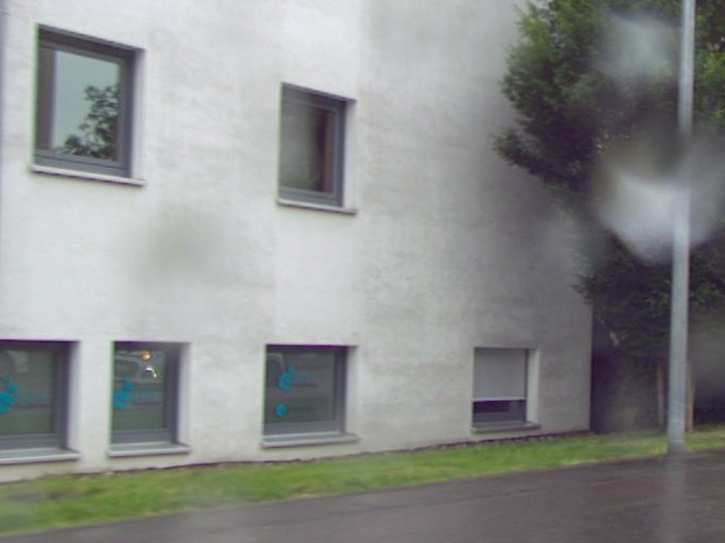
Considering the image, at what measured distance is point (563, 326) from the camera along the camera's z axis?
1584cm

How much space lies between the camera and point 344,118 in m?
13.3

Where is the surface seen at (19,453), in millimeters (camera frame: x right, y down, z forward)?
(-3231, 1673, 10393)

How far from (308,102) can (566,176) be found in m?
3.48

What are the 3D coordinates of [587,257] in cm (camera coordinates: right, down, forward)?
(288, -17, 1341)

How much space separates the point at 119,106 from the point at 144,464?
3.55 meters

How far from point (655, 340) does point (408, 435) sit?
3.39 m

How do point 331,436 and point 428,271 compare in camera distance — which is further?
point 428,271

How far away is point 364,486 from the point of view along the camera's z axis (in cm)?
858

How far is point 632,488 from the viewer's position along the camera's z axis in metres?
8.52

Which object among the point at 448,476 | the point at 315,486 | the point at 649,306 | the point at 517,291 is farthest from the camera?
the point at 517,291

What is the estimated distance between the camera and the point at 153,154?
37.3 ft

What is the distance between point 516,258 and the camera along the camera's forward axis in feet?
49.7

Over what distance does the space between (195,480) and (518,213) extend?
720cm

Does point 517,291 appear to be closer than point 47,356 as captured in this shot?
No

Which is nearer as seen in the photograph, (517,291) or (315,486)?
(315,486)

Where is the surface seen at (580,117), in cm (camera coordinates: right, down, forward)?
(263, -179, 1267)

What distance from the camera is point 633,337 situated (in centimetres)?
1398

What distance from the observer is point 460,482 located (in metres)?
8.68

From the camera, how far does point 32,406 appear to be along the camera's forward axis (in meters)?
10.7

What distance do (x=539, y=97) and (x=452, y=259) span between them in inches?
93.1

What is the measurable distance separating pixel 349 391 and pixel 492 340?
2.56 metres

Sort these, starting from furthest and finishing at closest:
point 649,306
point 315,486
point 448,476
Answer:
point 649,306 > point 448,476 > point 315,486
